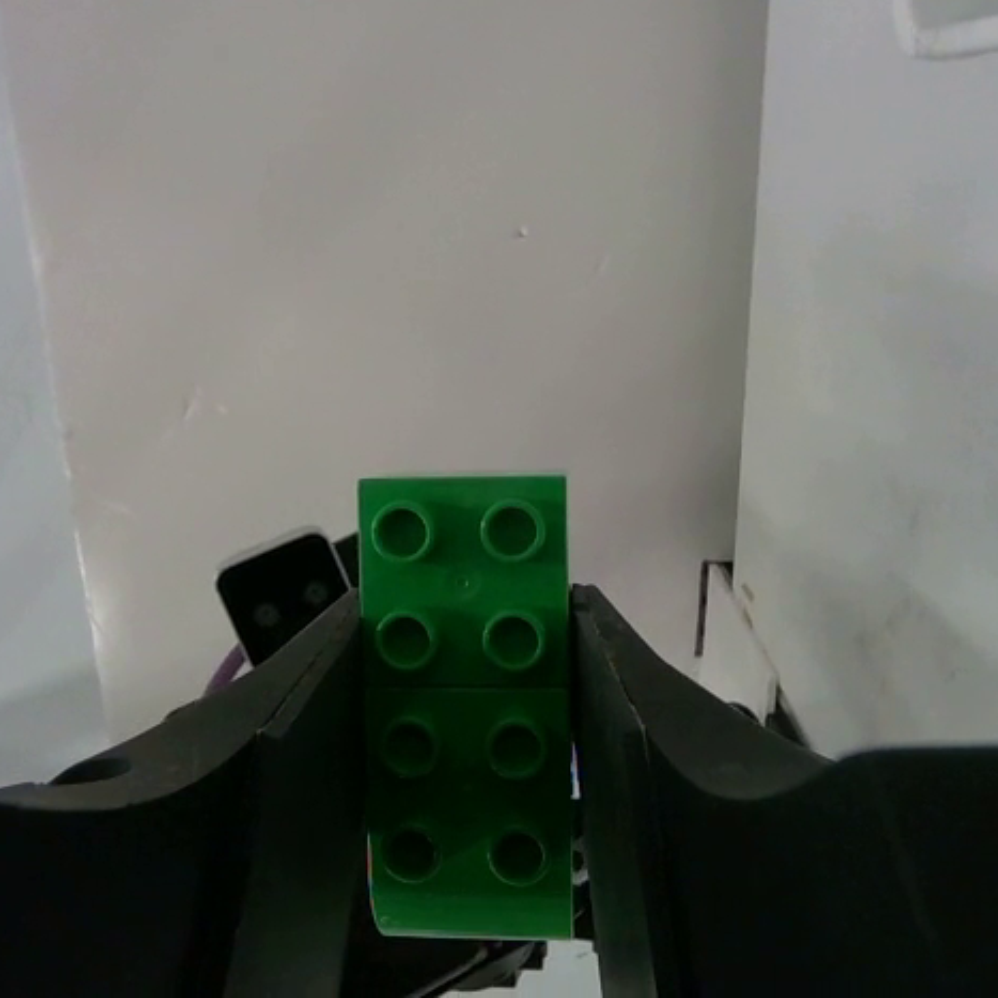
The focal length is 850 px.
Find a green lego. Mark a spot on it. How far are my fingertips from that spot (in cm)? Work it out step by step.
Where the fingertips would meet: pixel (476, 601), depth: about 14.9 cm
Green lego: pixel (462, 554), depth: about 12.4 cm
Forward = object depth - fingertip depth = 12.4 - 14.9 = -2.5 cm
Right of the fingertips: about -0.1 cm
Down from the fingertips: about -1.0 cm
Distance = sqrt(forward^2 + right^2 + down^2) = sqrt((-2.5)^2 + (-0.1)^2 + (-1.0)^2) = 2.7 cm
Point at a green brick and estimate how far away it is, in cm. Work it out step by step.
Position in the image: (471, 821)
Edges: (467, 688), (470, 934)
Span in pixels = sqrt((470 - 467)^2 + (934 - 688)^2) = 246 px
Actual span: about 3.5 cm
Distance = focal length * actual span / span in pixels = 850 * 3.5 / 246 = 12.1 cm
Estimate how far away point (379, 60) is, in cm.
61.4
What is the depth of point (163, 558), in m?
0.718
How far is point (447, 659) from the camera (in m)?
0.123
